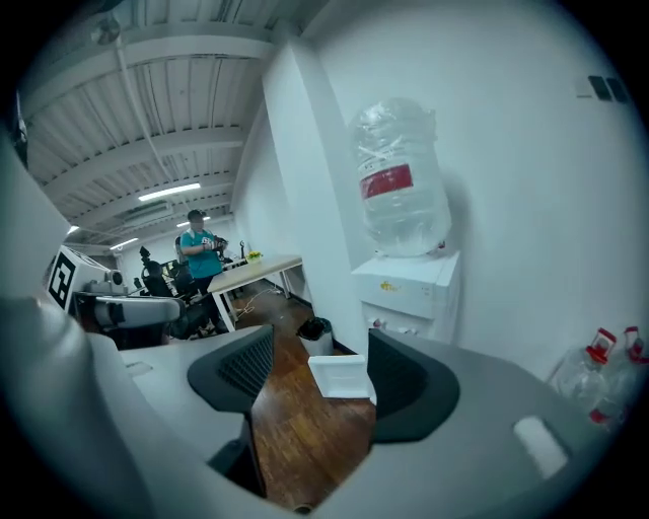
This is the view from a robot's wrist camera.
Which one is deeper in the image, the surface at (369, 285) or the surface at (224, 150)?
surface at (224, 150)
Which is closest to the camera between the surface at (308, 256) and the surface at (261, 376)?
surface at (261, 376)
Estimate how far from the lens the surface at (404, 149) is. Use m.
0.301
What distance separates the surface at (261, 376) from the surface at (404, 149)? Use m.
0.462
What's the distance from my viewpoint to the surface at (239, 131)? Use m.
1.985
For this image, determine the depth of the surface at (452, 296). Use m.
0.352
